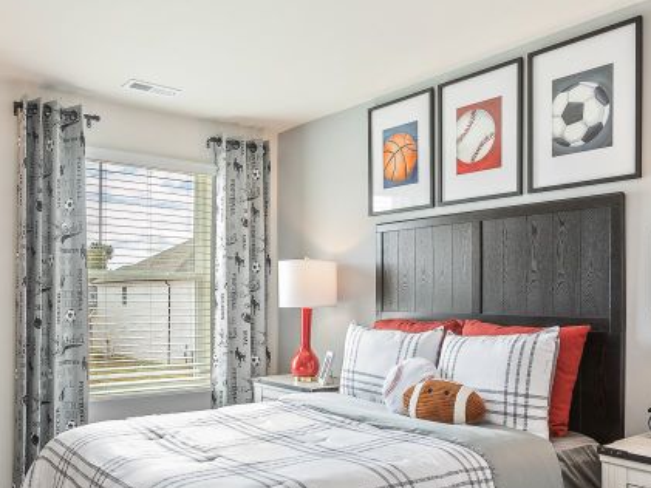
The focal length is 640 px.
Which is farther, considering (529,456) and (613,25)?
(613,25)

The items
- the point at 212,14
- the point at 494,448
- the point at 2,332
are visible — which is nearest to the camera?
the point at 494,448

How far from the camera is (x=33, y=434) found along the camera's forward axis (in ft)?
11.3

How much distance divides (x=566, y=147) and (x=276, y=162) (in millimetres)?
2307

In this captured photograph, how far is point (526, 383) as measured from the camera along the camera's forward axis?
2.61 metres

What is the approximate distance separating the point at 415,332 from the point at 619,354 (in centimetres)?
89

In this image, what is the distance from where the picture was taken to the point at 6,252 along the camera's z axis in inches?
139

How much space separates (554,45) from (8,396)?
11.0 ft

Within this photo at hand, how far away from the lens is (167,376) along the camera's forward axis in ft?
13.9

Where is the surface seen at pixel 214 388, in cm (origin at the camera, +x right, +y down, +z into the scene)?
(-78, 101, 435)

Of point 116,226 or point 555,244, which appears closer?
point 555,244

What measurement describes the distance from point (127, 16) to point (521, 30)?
1788 millimetres

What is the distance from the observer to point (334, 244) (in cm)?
434

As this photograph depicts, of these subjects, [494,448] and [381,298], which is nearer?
[494,448]

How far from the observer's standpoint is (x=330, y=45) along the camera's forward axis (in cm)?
328

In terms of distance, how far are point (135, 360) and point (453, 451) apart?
2.55 m

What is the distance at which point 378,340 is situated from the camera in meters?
3.30

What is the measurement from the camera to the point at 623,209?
2.87m

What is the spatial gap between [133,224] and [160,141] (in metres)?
0.59

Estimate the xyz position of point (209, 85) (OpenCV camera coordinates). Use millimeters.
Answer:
(-689, -914, 3801)

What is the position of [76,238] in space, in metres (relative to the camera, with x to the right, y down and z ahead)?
(-1.48, -0.03, 3.70)

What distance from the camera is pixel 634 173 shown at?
9.36ft

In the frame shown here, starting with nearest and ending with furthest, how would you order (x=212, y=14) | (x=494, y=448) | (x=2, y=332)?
(x=494, y=448), (x=212, y=14), (x=2, y=332)
